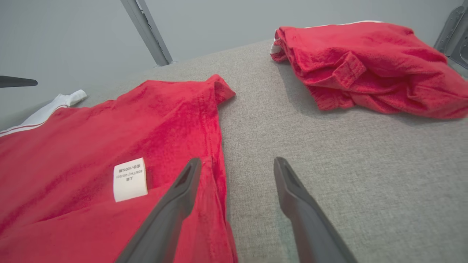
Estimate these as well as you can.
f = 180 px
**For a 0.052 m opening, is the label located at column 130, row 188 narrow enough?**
Yes.

